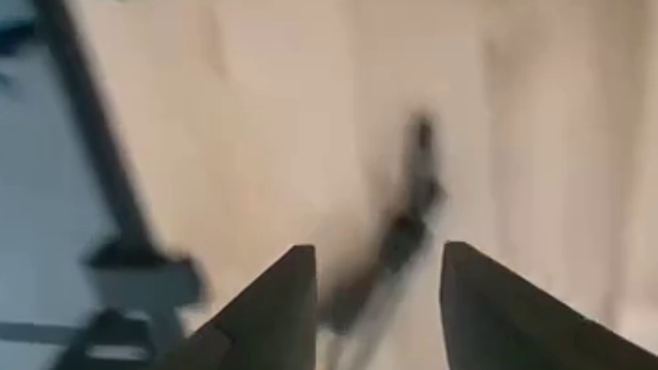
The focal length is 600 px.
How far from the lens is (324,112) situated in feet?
0.730

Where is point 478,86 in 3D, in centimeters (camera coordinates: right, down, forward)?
(5.1, -3.4, 20.4)

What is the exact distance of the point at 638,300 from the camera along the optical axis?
0.768 feet

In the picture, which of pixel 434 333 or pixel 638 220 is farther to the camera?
pixel 434 333

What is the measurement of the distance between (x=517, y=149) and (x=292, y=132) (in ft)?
0.271

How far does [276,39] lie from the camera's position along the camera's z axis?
0.212 m

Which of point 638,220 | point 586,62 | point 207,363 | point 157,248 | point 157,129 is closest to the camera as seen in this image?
point 207,363

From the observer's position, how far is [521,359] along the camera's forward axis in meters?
0.073

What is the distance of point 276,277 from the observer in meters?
0.087

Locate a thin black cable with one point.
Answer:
(396,246)

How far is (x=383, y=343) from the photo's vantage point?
10.93 inches

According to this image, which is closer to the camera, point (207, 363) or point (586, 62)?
point (207, 363)

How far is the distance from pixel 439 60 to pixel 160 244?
0.501 feet

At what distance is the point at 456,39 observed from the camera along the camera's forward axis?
197 millimetres

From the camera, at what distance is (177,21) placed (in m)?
0.217

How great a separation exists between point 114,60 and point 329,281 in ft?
0.419

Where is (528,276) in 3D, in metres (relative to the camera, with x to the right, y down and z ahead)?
(0.079, 0.036, 0.239)

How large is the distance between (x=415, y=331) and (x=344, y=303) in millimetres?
34
